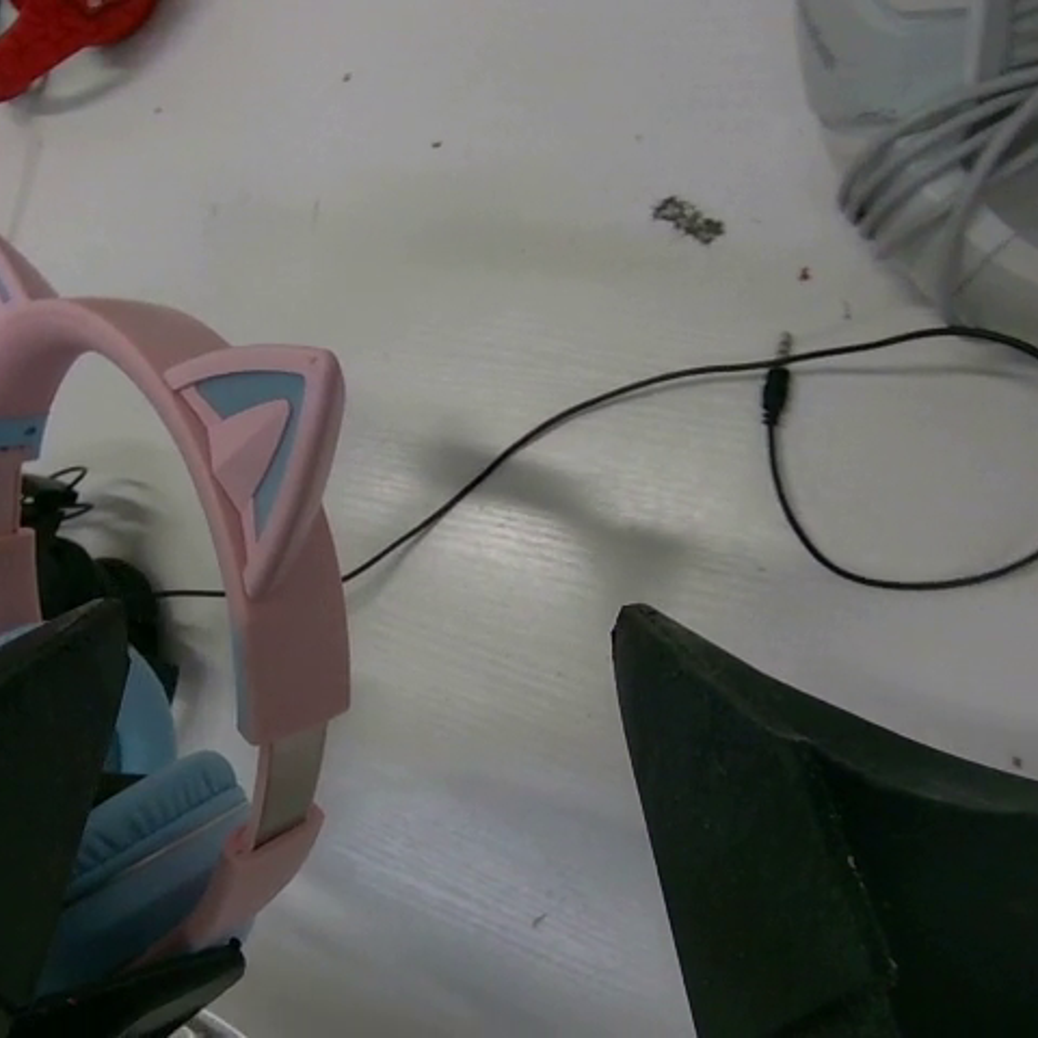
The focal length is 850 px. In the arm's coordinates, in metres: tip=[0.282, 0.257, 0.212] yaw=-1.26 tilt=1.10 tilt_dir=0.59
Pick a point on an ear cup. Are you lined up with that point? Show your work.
Ear cup: pixel (152, 848)
Spot straight below the gripper: (637, 635)
Offset right in the picture ≈ -0.083 m
Offset up in the picture ≈ -0.054 m
Picture right, in the arm's axes = (cos(yaw), sin(yaw)) = (cos(-1.26), sin(-1.26)) = (0.306, -0.952)
Picture up, in the arm's axes = (-sin(yaw), cos(yaw)) = (0.952, 0.306)
Move = offset right · picture right + offset up · picture up = -0.083 · (0.306, -0.952) + (-0.054) · (0.952, 0.306) = (-0.077, 0.062) m
New position = tip + move = (0.282, 0.257) + (-0.077, 0.062) = (0.205, 0.319) m
Length of the move = √((-0.077)² + 0.062²) = 0.099 m
Lined up (within 0.02 m)? 0.099 ≥ 0.02, so no
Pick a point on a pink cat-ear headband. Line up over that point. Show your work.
Pink cat-ear headband: pixel (247, 411)
Spot straight below the gripper: (637, 635)
Offset right in the picture ≈ -0.030 m
Offset up in the picture ≈ 0.042 m
Picture right, in the arm's axes = (cos(yaw), sin(yaw)) = (cos(-1.26), sin(-1.26)) = (0.306, -0.952)
Picture up, in the arm's axes = (-sin(yaw), cos(yaw)) = (0.952, 0.306)
Move = offset right · picture right + offset up · picture up = -0.030 · (0.306, -0.952) + 0.042 · (0.952, 0.306) = (0.031, 0.041) m
New position = tip + move = (0.282, 0.257) + (0.031, 0.041) = (0.313, 0.298) m
Length of the move = √(0.031² + 0.041²) = 0.051 m
Lined up already (within 0.02 m)? 0.051 ≥ 0.02, so no
